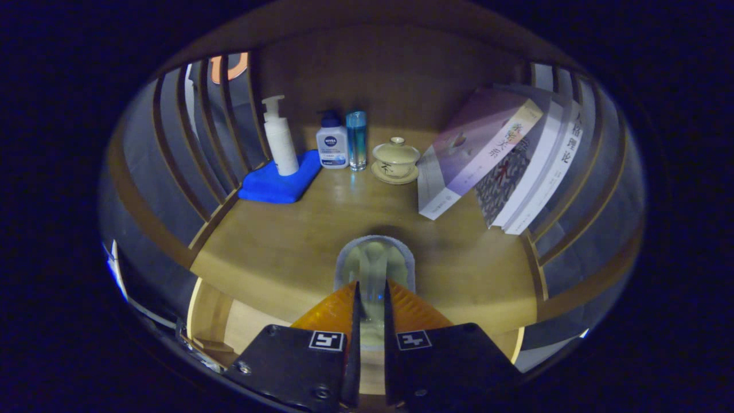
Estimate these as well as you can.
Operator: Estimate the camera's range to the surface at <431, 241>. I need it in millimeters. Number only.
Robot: 233
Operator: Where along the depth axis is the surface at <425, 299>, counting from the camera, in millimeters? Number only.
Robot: 172
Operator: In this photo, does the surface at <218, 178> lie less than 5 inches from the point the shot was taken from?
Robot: No.
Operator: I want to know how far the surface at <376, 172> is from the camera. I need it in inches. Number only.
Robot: 12.5
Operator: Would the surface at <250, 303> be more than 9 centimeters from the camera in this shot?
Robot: Yes.
